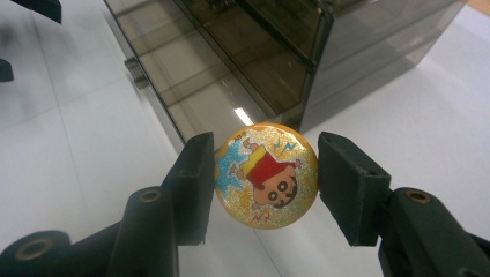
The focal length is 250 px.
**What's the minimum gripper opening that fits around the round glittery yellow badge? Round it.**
Roughly 4 centimeters

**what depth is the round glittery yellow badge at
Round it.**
Roughly 9 centimeters

